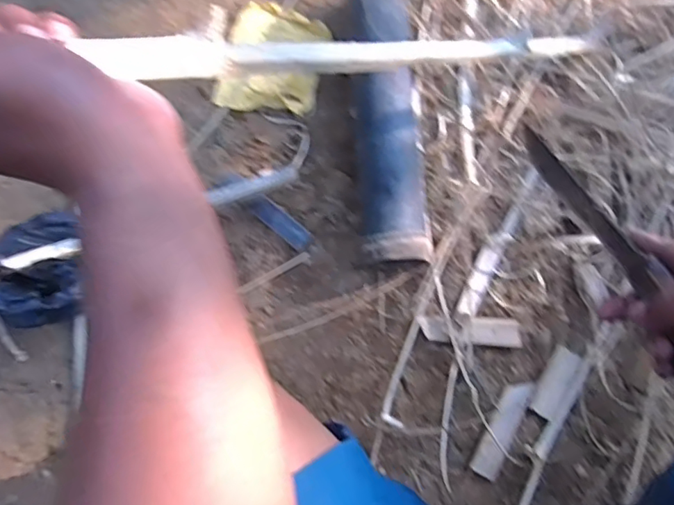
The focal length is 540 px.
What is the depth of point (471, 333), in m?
0.769
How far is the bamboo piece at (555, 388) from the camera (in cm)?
75.7
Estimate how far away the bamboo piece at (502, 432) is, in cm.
73.5
